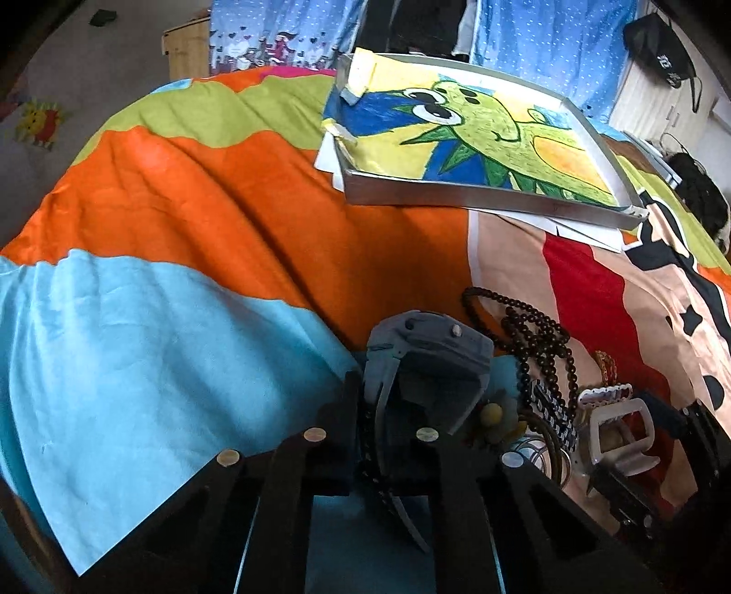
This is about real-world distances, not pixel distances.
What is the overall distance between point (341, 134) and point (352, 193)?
0.146 feet

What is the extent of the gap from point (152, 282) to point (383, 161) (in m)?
0.20

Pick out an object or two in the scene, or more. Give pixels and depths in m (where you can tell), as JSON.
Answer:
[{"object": "yellow flower hair tie", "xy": [491, 413]}, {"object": "grey-blue wristwatch", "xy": [426, 352], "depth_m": 0.102}, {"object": "black bag", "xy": [698, 192]}]

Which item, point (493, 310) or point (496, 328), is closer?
point (496, 328)

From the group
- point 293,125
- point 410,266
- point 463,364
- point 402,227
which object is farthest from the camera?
point 293,125

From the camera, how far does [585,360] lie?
0.15 m

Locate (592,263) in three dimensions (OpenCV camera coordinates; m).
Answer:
(0.236, -0.046, 0.220)

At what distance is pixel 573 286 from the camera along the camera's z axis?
20.8 centimetres

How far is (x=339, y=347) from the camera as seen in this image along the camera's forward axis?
12.8 centimetres

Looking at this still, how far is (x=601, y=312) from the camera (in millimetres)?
197

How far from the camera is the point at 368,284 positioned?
15.1 cm

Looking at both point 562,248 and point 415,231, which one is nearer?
point 415,231

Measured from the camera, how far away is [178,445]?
0.247 ft

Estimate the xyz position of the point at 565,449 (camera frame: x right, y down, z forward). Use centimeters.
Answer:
(11.5, 8.3, 11.7)

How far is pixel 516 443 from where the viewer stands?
0.401 ft

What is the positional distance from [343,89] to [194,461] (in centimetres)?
31.5

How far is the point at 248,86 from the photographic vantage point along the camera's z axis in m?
0.31

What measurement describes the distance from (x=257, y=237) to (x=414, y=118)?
21.0 cm
